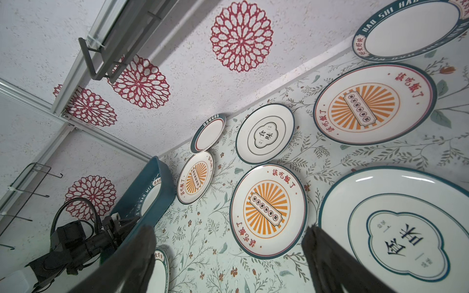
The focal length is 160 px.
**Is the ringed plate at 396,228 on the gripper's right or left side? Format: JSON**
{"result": "right"}

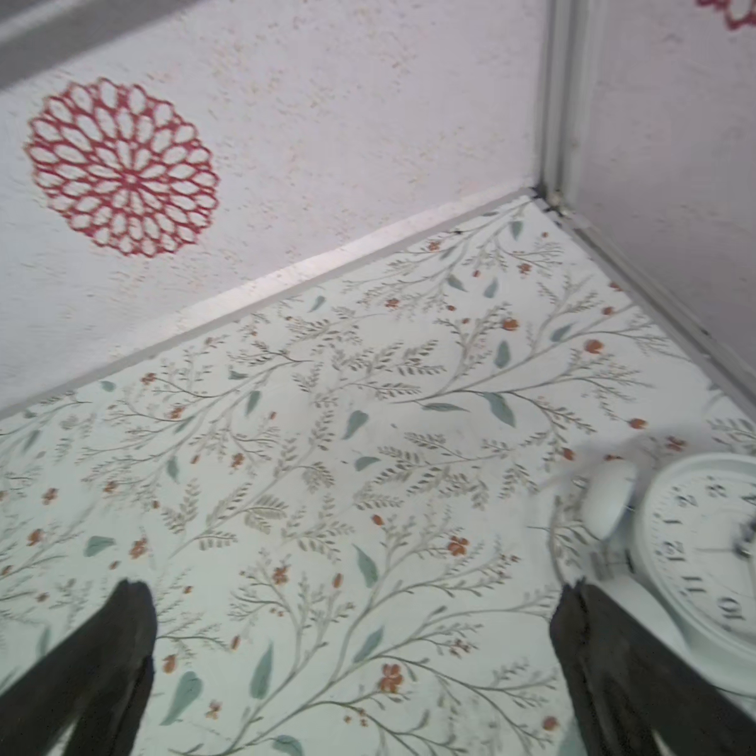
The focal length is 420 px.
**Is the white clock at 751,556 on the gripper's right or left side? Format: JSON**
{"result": "right"}

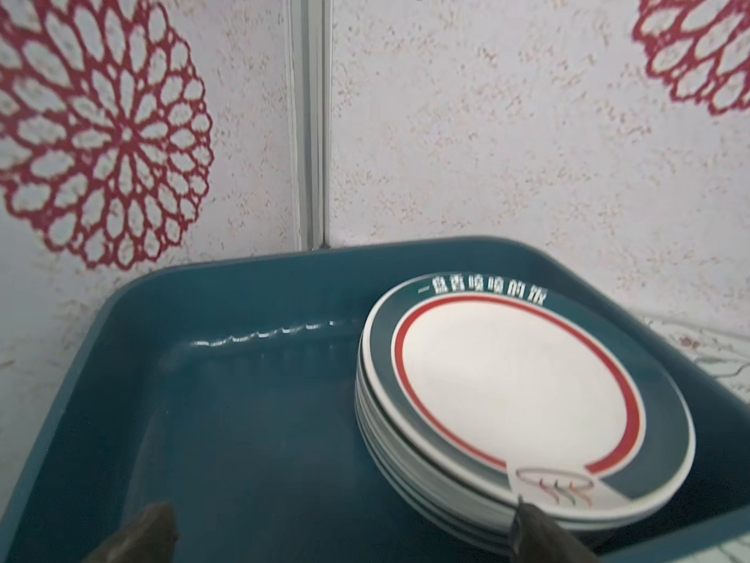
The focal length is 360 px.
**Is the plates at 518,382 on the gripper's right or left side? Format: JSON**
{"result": "right"}

